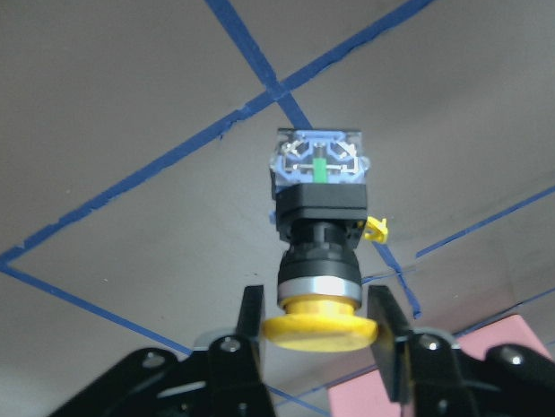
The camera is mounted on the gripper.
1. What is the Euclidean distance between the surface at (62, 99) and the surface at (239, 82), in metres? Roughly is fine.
0.10 m
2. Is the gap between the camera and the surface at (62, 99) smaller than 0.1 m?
No
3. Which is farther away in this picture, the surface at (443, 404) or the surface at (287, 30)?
The surface at (287, 30)
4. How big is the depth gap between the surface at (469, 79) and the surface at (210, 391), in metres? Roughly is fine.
0.18 m
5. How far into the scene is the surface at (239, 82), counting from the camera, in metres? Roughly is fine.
0.24 m
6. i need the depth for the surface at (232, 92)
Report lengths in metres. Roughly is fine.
0.24 m
